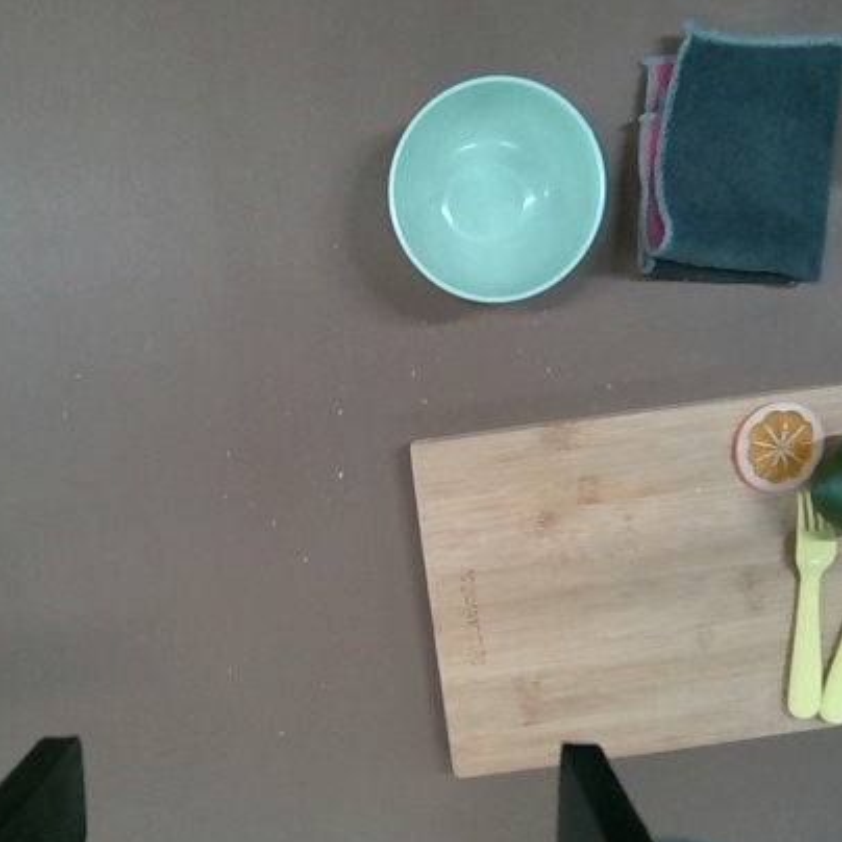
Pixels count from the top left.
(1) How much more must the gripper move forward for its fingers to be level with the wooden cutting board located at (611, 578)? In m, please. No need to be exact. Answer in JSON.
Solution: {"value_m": 0.36}
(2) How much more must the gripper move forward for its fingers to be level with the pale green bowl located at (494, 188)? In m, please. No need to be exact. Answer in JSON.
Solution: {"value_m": 0.34}
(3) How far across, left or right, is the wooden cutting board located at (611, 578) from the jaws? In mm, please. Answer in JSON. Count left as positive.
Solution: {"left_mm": -165}
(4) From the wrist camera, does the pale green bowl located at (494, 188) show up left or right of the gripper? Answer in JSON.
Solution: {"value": "right"}
